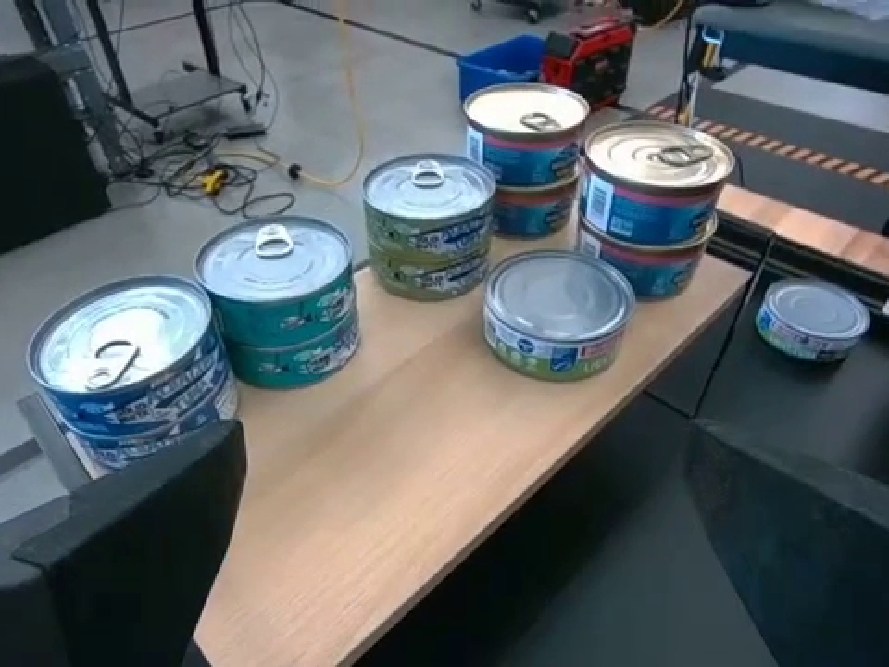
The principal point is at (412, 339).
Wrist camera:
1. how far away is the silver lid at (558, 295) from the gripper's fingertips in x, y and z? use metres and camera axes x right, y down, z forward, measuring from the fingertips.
[0.074, -0.044, 0.239]
